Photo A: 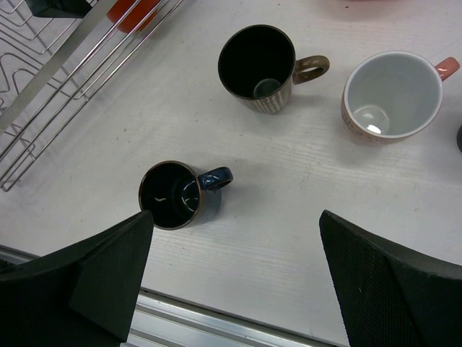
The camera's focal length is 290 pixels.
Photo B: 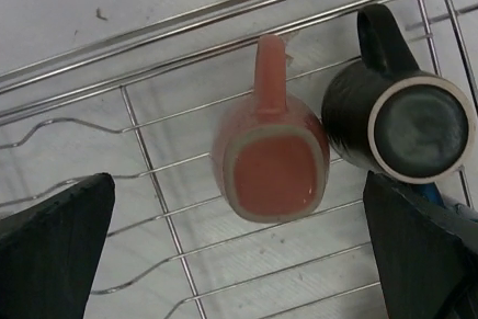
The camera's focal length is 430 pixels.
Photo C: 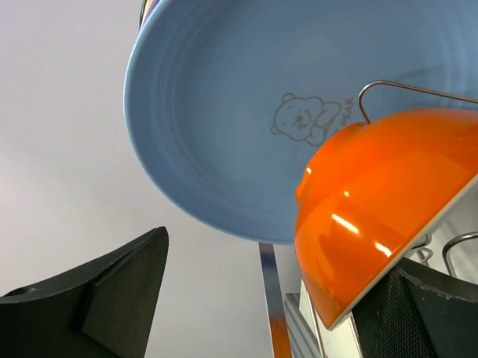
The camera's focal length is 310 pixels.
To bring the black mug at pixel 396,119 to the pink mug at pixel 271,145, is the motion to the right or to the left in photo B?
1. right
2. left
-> 2
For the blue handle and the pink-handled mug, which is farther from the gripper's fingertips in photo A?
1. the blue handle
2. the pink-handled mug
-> 2
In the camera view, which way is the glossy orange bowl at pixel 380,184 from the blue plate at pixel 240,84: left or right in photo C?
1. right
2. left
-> 1
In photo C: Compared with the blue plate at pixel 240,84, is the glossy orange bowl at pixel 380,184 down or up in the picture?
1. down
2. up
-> 1
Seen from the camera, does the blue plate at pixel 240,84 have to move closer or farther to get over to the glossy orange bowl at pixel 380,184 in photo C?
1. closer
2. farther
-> 1
